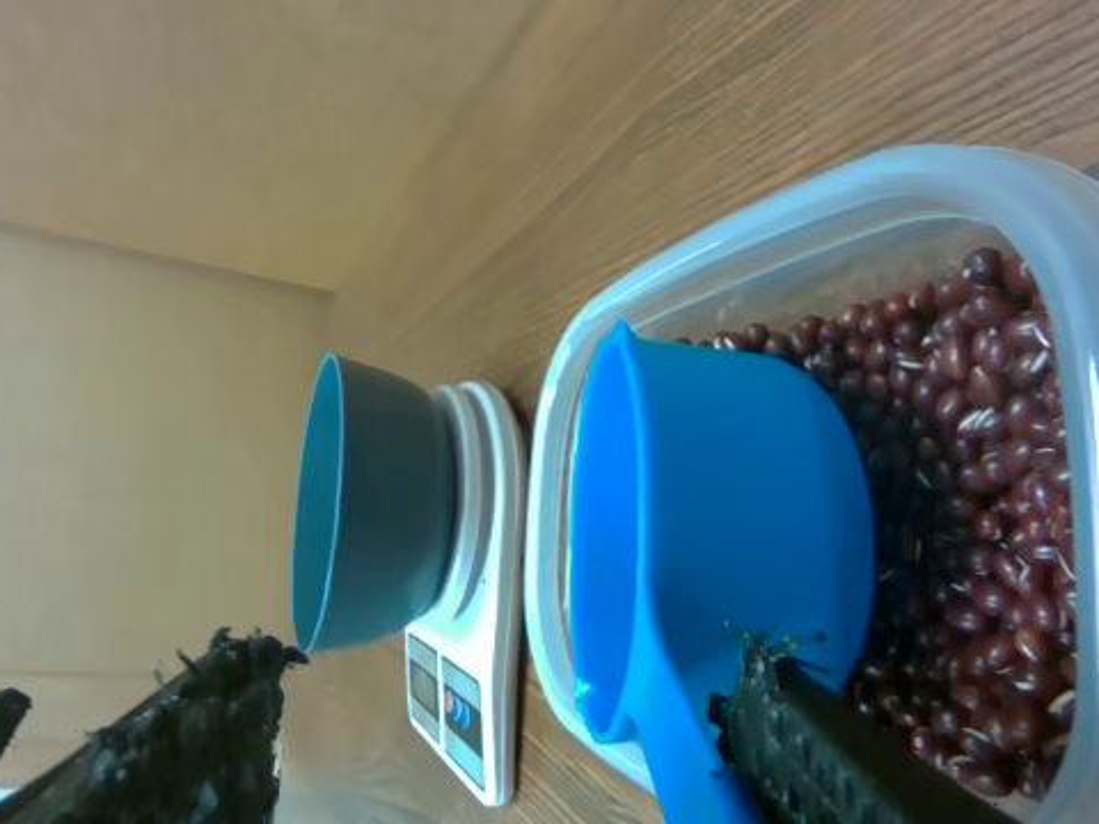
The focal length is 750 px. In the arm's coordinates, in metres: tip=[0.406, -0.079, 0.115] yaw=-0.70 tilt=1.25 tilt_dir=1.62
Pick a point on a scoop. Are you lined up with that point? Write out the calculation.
Scoop: pixel (704, 527)
Spot straight below the gripper: (969, 680)
Error right in the picture ≈ -0.006 m
Error up in the picture ≈ 0.025 m
Picture right, in the arm's axes = (cos(yaw), sin(yaw)) = (cos(-0.70), sin(-0.70)) = (0.765, -0.644)
Picture up, in the arm's axes = (-sin(yaw), cos(yaw)) = (0.644, 0.765)
Move = error right · picture right + error up · picture up = -0.006 · (0.765, -0.644) + 0.025 · (0.644, 0.765) = (0.012, 0.023) m
Target = tip + move = (0.406, -0.079) + (0.012, 0.023) = (0.418, -0.056) m
Distance to move = √(0.012² + 0.023²) = 0.026 m
Lined up (within 0.02 m)? 0.026 ≥ 0.02, so no
